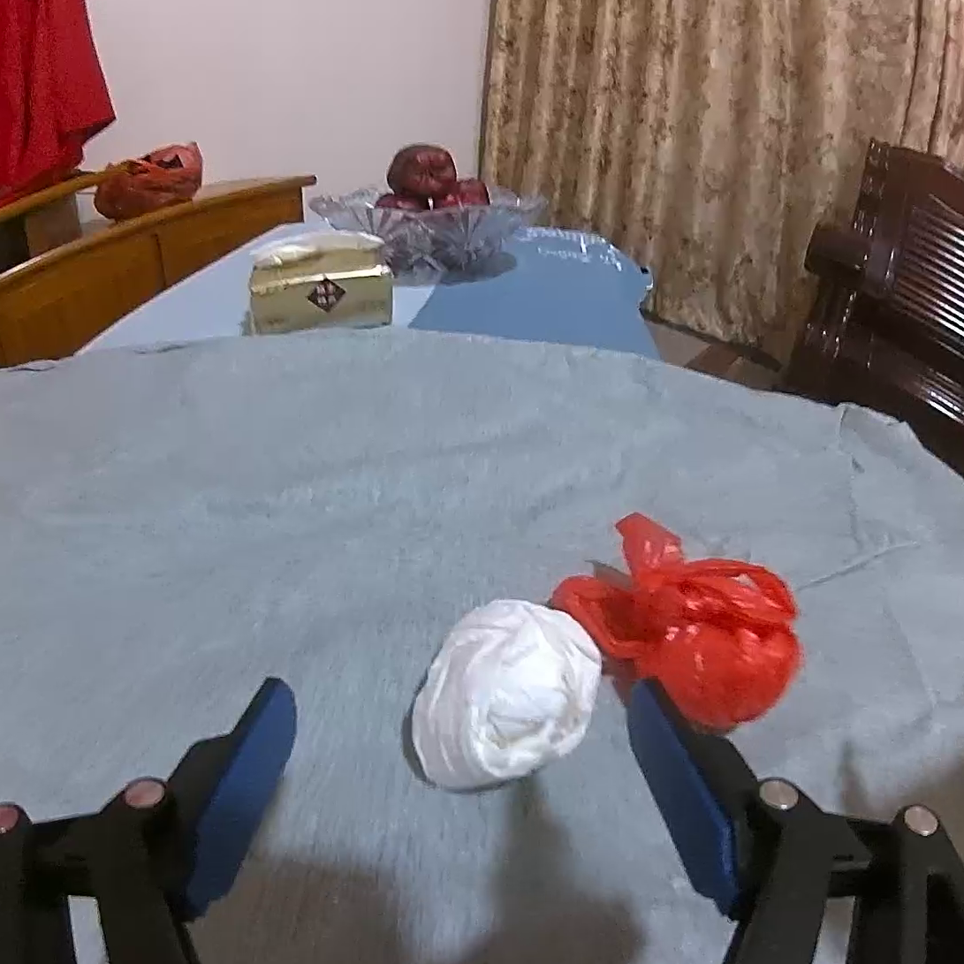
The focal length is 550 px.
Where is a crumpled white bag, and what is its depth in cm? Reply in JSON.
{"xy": [504, 694], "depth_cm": 14.2}
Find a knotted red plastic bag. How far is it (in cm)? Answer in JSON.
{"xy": [689, 629], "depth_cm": 16.3}
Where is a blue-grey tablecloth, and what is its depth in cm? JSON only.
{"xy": [284, 501], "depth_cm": 25.7}
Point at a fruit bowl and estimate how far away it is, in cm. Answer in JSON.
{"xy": [429, 221], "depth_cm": 46.5}
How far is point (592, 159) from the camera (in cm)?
168.9
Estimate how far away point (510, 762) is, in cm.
14.4
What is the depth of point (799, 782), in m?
0.155
